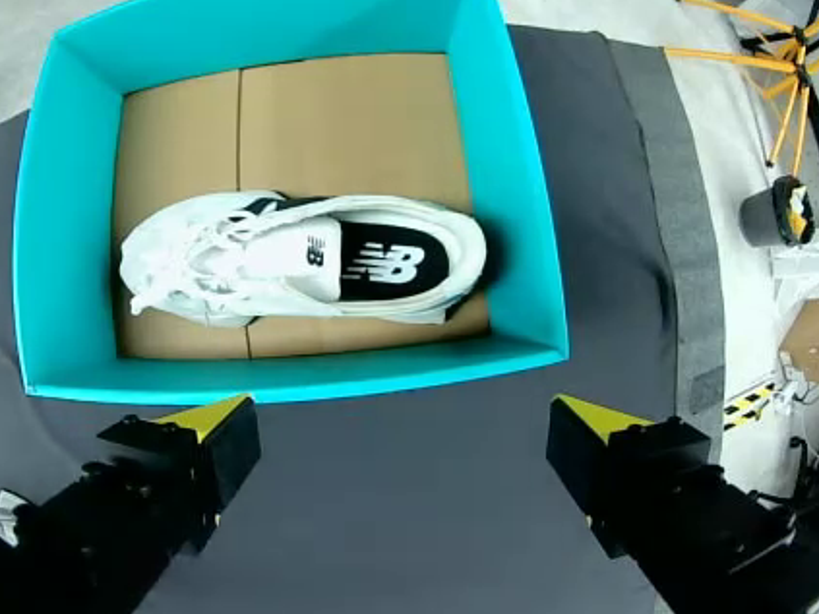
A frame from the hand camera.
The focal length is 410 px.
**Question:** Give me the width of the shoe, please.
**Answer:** 2.9 inches.

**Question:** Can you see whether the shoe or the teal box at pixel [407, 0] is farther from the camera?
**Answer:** The teal box.

